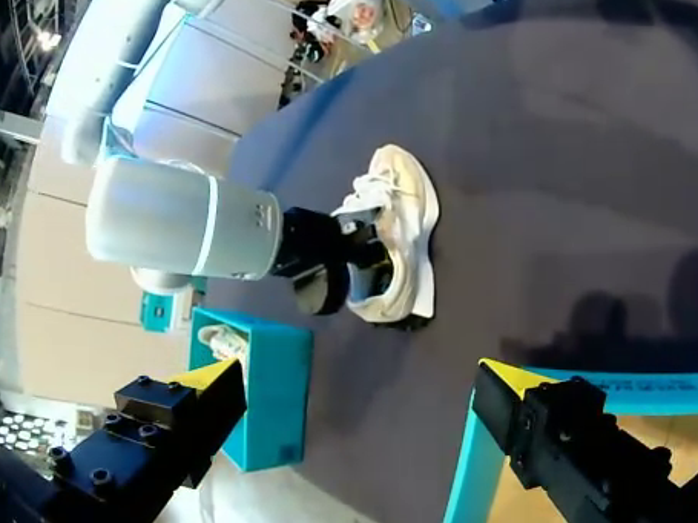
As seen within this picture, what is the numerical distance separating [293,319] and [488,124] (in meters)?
0.543

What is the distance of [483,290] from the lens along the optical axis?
1.337 feet

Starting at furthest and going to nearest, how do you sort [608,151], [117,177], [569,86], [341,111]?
[341,111], [569,86], [608,151], [117,177]

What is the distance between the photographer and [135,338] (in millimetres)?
2073

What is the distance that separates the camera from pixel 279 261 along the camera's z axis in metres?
0.343

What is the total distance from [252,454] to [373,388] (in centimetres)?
27.8

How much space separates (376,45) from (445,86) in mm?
1866

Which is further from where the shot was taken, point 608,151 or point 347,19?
point 347,19

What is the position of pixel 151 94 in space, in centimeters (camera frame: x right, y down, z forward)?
(-142.2, -115.4, 176.0)

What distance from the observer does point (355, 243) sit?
386 millimetres

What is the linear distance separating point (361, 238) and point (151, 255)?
0.753 feet

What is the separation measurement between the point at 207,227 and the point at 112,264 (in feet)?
7.406

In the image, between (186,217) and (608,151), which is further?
(608,151)

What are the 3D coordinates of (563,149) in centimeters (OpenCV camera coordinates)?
(28.5, -14.5, 34.3)

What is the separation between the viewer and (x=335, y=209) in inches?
26.01

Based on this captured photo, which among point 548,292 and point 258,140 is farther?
point 258,140

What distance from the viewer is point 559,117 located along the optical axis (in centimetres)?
34.8

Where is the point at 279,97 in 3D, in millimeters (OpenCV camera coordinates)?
(-618, -1428, 2541)

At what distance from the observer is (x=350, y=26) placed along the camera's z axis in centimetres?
195.8

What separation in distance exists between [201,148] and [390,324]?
2225mm

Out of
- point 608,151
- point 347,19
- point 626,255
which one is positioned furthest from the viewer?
point 347,19

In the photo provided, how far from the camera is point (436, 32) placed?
52.8 centimetres

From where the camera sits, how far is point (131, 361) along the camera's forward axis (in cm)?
205.2
